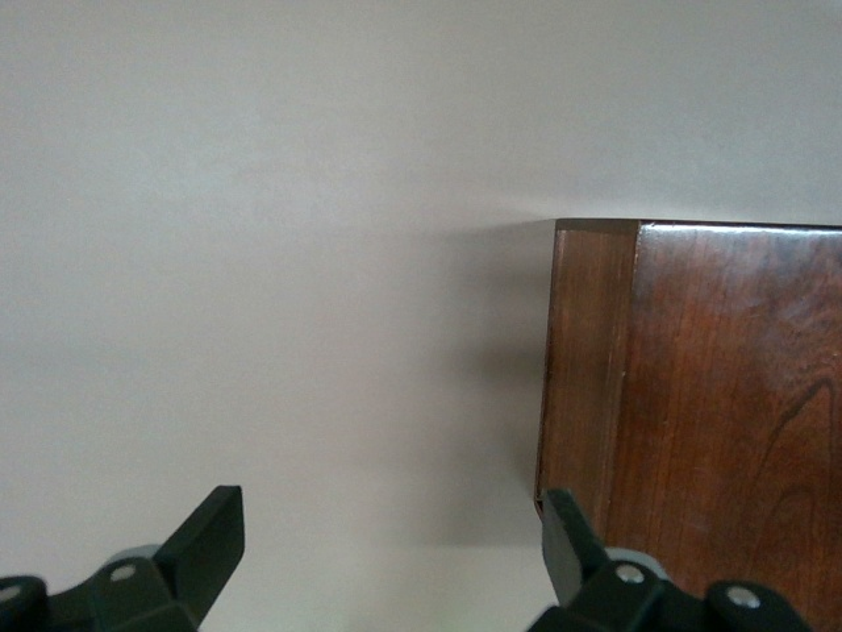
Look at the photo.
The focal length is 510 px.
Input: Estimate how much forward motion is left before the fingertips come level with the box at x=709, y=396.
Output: About 22.2 centimeters.
